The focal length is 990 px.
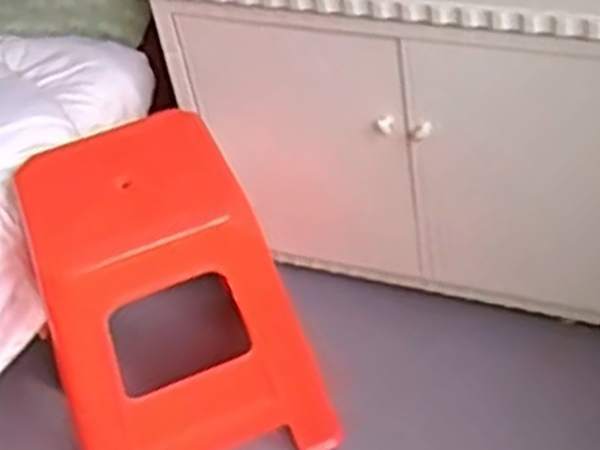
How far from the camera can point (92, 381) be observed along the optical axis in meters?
1.345

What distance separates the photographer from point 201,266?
1292 mm

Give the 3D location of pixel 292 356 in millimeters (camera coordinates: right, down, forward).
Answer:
(-11, 186, 1421)

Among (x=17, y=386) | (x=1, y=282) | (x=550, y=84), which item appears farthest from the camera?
(x=17, y=386)

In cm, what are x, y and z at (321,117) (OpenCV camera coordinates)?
(3.1, -16.1, 146.6)

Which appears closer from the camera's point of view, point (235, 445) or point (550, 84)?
point (550, 84)

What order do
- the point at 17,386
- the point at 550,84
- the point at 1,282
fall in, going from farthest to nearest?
the point at 17,386
the point at 1,282
the point at 550,84

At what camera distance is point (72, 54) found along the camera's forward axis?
1717 millimetres

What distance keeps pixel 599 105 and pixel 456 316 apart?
23.00 inches

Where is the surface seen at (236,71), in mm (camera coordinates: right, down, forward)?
(-95, -231, 1480)

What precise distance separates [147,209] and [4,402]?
52.4cm

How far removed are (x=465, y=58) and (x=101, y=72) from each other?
68.4 centimetres

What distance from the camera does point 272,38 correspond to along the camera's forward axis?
1391 millimetres

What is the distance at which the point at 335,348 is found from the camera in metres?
1.789

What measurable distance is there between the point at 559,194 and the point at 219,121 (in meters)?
0.545

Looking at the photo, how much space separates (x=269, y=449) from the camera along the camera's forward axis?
1490mm

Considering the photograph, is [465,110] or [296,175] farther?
[296,175]

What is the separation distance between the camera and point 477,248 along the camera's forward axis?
4.996ft

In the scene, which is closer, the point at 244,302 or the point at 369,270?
the point at 244,302

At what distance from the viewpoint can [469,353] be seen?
1703 millimetres

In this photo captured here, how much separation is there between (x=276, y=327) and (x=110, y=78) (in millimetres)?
556

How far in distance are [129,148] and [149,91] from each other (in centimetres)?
30.4

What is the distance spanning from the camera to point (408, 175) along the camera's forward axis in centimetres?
148.1
